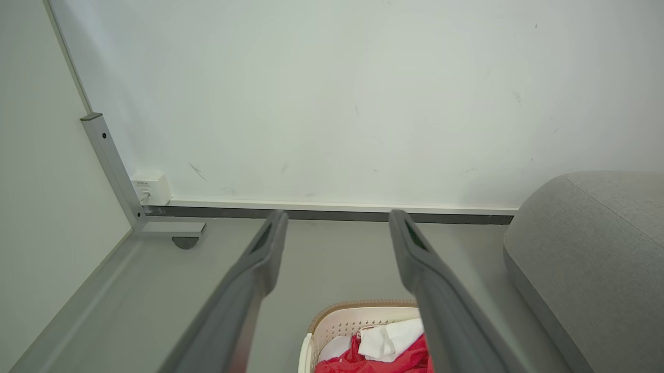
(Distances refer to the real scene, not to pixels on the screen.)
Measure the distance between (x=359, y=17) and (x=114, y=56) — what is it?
60.0 centimetres

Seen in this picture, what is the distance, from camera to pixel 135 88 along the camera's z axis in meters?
0.637

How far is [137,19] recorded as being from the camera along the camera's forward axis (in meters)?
0.553

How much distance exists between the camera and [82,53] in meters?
0.585

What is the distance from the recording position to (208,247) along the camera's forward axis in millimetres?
747

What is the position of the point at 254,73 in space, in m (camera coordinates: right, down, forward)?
(-0.197, -0.309, 0.625)

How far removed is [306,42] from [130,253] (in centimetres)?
74.5

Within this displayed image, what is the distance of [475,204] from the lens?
86.6 centimetres

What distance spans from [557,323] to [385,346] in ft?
1.228

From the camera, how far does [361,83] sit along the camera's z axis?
64.4cm

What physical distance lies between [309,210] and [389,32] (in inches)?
21.63

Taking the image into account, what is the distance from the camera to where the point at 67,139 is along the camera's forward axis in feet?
1.577

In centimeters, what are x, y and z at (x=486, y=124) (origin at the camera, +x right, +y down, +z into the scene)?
(43.1, -20.5, 70.7)

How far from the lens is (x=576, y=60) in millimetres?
614

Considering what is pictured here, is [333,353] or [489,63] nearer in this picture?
[333,353]

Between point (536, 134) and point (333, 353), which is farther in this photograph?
point (536, 134)

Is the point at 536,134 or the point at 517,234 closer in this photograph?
the point at 517,234
